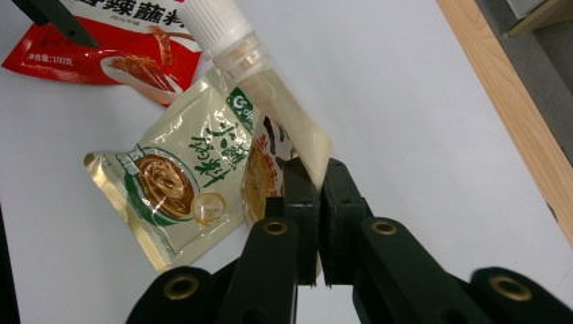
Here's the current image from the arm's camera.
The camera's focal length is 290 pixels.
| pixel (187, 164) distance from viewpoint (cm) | 24.9 |
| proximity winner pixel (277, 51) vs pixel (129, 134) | pixel (129, 134) |
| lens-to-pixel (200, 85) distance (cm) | 26.9 |
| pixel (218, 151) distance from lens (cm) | 26.5 |
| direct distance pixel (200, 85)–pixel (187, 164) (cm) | 7.5 |
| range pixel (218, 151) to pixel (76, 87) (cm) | 14.4 |
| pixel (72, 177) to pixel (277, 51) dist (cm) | 22.7 |
